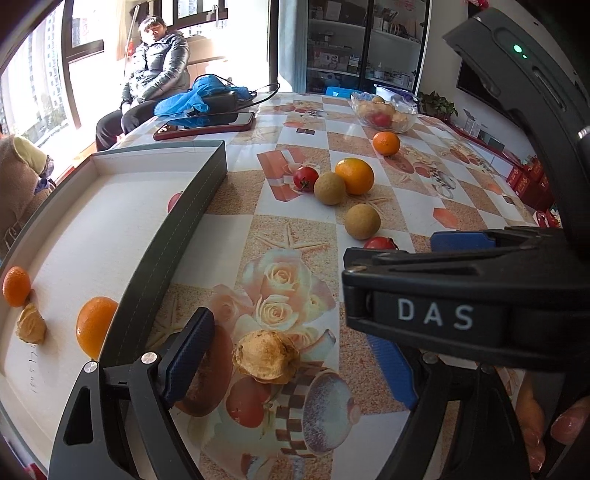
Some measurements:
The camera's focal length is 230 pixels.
Q1. If I'm looking through this camera, how far away is pixel (382, 309)?
[1] 6 cm
[2] 10 cm
[3] 17 cm
A1. 1

Q2. Give me the depth of pixel (172, 285).
[1] 27 cm
[2] 13 cm
A2. 2

Q3. pixel (402, 93) vs pixel (320, 117), which is further away
[1] pixel (402, 93)
[2] pixel (320, 117)
A3. 1

Q4. Give the depth of pixel (317, 422) relative to the camera.
[1] 16 cm
[2] 31 cm
[3] 60 cm
[4] 9 cm
A4. 4

